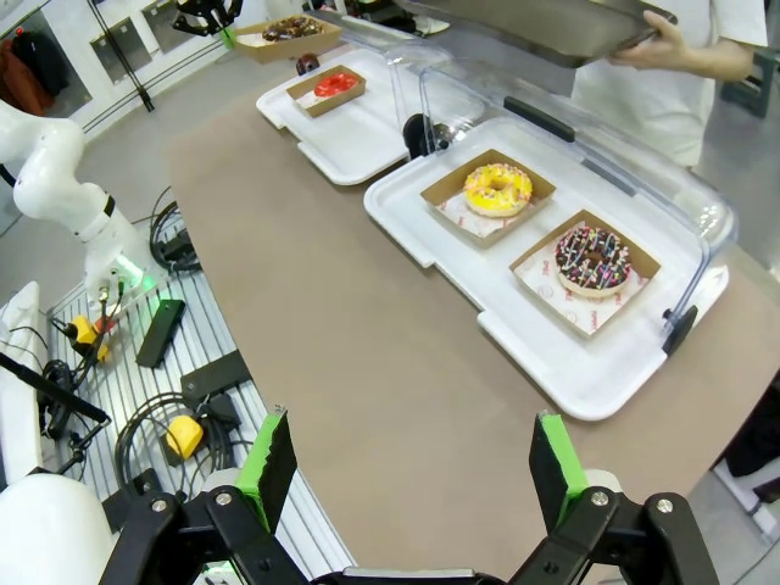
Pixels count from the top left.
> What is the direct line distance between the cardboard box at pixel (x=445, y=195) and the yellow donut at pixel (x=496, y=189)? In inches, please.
About 3.0 inches.
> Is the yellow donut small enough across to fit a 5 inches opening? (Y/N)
Y.
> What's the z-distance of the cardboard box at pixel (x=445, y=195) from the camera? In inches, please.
About 24.5 inches.
